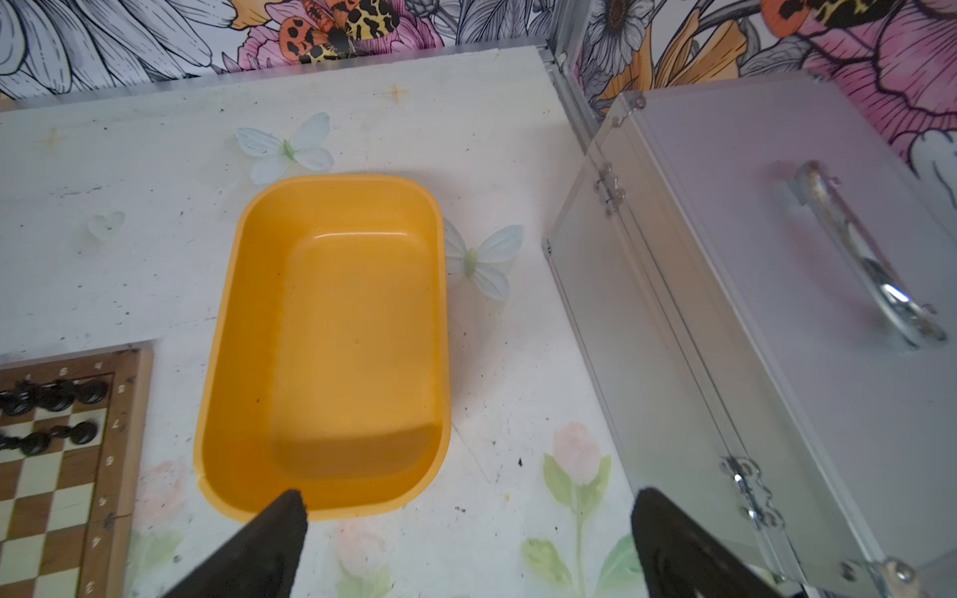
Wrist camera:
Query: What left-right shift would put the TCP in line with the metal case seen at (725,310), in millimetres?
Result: Right 127mm
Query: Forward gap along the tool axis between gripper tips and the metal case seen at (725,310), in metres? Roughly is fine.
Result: 0.08m
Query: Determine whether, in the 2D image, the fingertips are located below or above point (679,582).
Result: Above
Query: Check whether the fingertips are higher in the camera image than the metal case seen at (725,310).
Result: No
